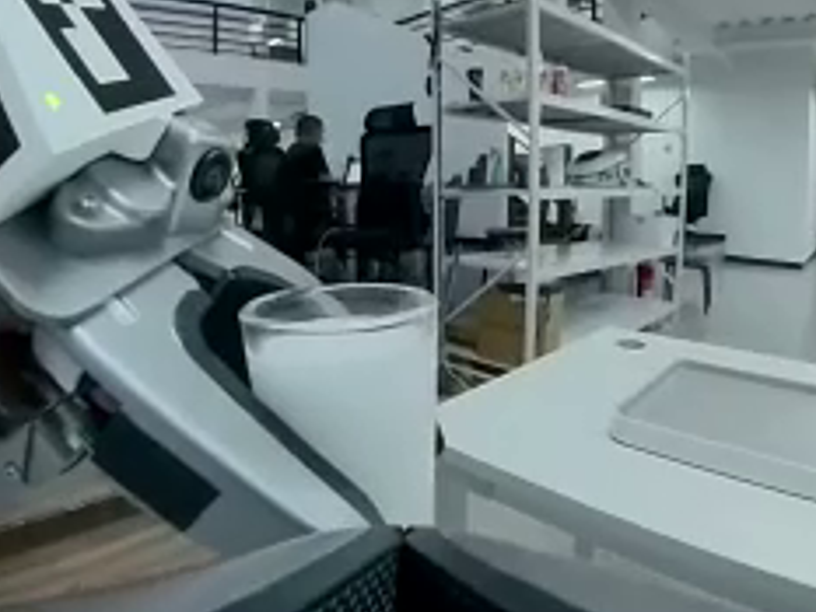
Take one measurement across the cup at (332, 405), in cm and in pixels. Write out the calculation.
True span ≈ 4.7 cm
Endpoints: (267, 405), (436, 405)
Apparent span = 436 − 267 = 169 px
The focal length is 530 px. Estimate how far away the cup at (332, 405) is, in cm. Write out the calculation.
Distance = focal length × true span ÷ apparent span = 530 × 4.7 ÷ 169 = 14.7 cm
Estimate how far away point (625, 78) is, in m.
3.511
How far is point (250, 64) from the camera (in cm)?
734.0
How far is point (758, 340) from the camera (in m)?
3.098
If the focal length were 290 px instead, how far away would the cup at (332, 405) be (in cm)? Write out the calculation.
Distance = focal length × true span ÷ apparent span = 290 × 4.7 ÷ 169 = 8.1 cm
